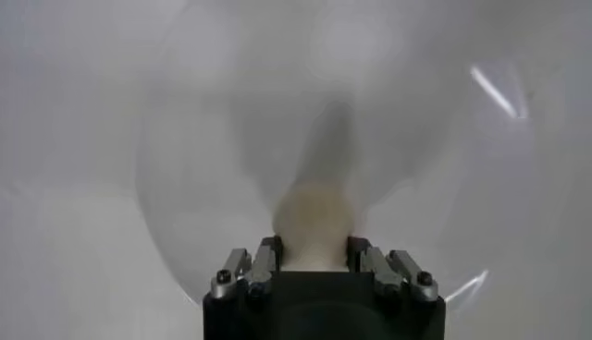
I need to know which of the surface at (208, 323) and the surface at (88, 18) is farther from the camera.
The farther one is the surface at (88, 18).
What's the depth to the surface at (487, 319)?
Close to 10.2 in.
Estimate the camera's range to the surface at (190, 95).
9.3 in or so.
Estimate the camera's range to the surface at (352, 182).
Approximately 9.8 in.
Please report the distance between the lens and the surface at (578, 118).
The surface at (578, 118) sits about 10.2 in away.
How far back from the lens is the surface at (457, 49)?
I'd say 9.6 in.
